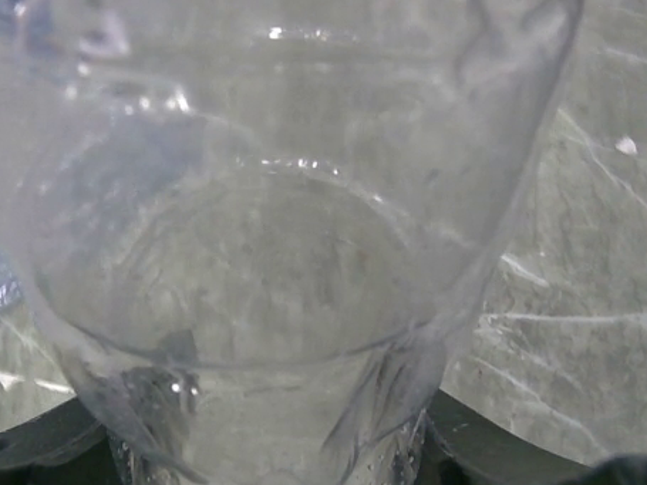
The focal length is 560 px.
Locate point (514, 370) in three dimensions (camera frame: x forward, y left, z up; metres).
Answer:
(0.265, -0.091, -0.061)

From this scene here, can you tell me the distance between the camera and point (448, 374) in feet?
0.895

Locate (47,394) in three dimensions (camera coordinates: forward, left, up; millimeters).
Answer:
(333, 172, -94)

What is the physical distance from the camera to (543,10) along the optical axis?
12.37 inches

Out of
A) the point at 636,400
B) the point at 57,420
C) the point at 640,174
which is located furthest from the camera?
the point at 640,174

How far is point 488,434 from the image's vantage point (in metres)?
0.085

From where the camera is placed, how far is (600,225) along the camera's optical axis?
0.277 m

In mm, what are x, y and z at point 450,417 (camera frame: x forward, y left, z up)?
(91, -21, -29)

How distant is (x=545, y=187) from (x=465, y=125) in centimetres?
5.3

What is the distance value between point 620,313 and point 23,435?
25.9cm

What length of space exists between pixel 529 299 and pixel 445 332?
0.143 ft

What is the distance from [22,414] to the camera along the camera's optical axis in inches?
13.10

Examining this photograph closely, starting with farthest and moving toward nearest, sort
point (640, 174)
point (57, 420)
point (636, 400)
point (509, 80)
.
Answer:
1. point (509, 80)
2. point (640, 174)
3. point (636, 400)
4. point (57, 420)

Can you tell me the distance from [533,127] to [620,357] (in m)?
0.125

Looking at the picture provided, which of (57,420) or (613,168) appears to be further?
(613,168)

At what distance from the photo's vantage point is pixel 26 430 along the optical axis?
8.3 centimetres

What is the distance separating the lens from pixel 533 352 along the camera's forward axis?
0.265 meters

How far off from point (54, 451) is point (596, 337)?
25.1 cm

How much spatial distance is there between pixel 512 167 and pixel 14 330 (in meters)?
0.323

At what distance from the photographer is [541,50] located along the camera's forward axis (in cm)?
30.8

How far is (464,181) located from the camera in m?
0.299

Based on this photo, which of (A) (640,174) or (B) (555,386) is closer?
(B) (555,386)

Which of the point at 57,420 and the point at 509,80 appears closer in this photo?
the point at 57,420
